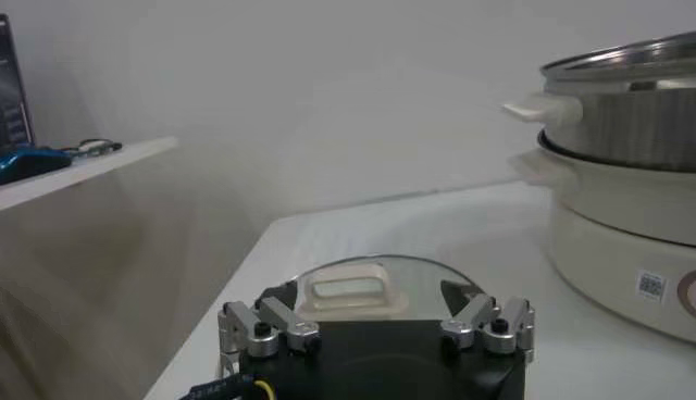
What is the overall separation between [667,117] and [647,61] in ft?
0.793

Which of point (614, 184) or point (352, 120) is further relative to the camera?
point (352, 120)

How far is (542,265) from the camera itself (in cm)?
41.5

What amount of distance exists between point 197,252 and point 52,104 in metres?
0.421

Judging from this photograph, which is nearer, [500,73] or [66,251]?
[500,73]

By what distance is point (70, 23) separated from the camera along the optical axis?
671mm

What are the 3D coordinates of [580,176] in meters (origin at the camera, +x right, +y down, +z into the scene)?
(0.196, -0.023, 0.303)

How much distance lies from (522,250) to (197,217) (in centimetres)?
65.1

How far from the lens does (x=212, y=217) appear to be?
78.2 centimetres

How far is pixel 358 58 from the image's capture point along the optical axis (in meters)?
0.641

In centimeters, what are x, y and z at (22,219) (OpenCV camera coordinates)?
(-77.9, 3.7, 83.7)

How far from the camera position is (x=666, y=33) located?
582 mm

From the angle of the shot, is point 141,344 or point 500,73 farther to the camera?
point 141,344

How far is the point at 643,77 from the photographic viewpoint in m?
0.237

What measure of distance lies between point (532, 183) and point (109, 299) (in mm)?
996

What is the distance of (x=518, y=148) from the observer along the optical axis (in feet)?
2.188

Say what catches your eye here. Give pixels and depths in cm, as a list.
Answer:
- small square label (651,286): 27.1 cm

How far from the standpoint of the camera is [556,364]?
0.288 m
